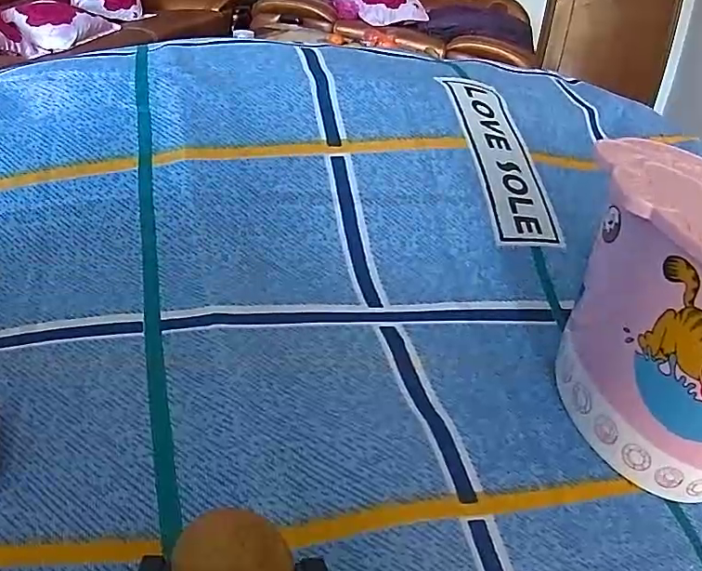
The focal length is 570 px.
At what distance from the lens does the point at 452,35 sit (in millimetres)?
2938

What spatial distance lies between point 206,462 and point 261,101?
0.526 feet

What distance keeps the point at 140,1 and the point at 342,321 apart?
10.148 feet

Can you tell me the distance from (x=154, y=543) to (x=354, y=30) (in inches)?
119.91

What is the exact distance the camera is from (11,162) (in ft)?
0.657

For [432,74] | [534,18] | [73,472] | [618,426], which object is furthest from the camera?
[534,18]

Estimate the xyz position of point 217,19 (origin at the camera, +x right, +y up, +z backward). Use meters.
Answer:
(-0.619, 1.470, -2.799)

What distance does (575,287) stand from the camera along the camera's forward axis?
23.4 centimetres

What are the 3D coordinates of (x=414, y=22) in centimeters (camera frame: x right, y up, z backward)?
(41.6, 148.7, -297.5)

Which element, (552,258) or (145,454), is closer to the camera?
(145,454)

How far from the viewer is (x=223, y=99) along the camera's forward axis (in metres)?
0.232

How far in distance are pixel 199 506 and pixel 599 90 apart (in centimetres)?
32.6

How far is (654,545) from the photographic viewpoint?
142mm

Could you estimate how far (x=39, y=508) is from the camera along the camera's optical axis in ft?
0.377

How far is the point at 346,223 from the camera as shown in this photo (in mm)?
226

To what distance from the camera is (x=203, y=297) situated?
0.190 m

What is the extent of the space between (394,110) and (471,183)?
0.047 metres

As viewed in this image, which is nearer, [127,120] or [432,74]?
[127,120]

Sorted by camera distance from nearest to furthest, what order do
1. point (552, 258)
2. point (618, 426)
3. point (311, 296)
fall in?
point (618, 426) < point (311, 296) < point (552, 258)

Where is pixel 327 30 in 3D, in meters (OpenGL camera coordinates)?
(-0.059, 1.382, -2.868)

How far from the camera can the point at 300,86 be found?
0.243 metres

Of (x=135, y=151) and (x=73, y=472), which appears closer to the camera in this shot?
(x=73, y=472)

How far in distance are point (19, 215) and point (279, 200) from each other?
0.103 m
